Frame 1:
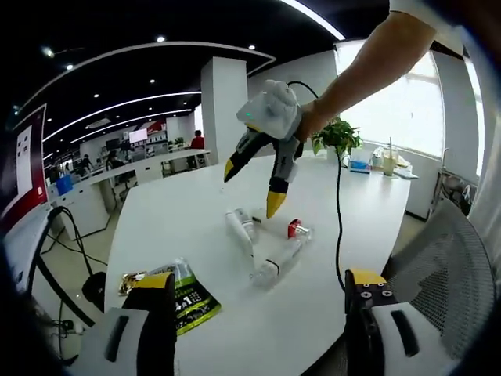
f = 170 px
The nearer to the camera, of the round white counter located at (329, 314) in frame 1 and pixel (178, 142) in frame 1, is the round white counter located at (329, 314) in frame 1.
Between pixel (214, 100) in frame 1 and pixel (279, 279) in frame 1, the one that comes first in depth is pixel (279, 279) in frame 1.
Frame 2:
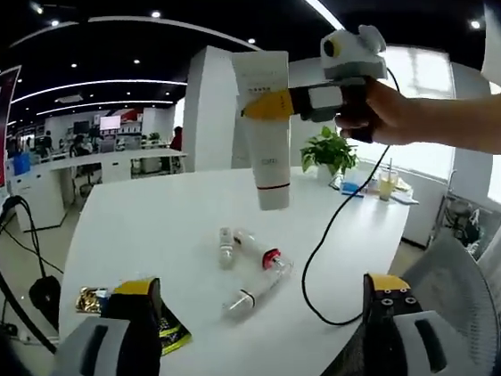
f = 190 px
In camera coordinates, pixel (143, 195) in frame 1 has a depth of 0.69 m.
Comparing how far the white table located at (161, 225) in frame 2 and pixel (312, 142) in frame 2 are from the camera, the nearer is the white table located at (161, 225) in frame 2.
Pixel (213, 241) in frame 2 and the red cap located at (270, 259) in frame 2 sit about 0.16 m from each other.
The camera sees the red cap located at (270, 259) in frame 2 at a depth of 0.34 m.
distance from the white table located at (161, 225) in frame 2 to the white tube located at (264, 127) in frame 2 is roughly 0.43 m
